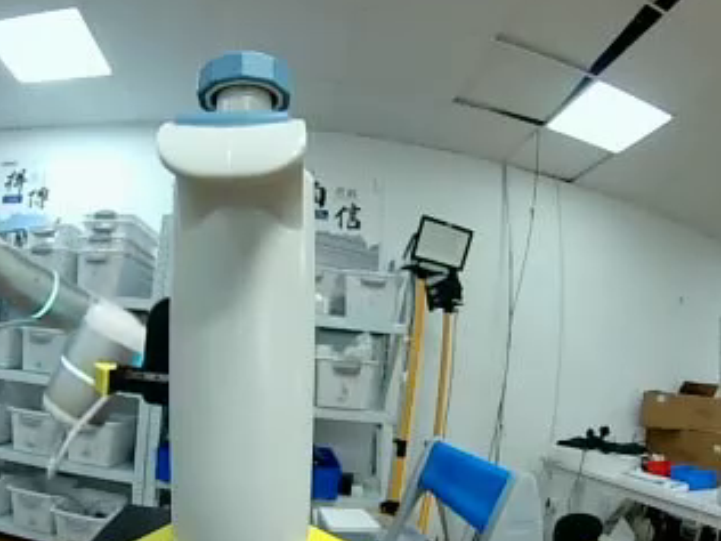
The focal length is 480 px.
Q1. Report the depth value at the surface at (587, 224).
A1. ~3.32 m

Q2. Depth estimate for the surface at (366, 375), please.
A2. ~2.15 m

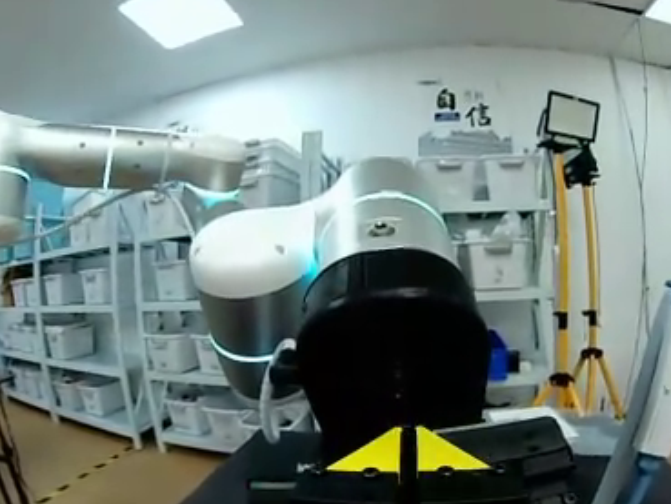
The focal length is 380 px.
Q3. Report the depth value at the surface at (119, 362).
A3. ~2.19 m

Q4. Depth estimate for the surface at (128, 357), please.
A4. ~2.55 m

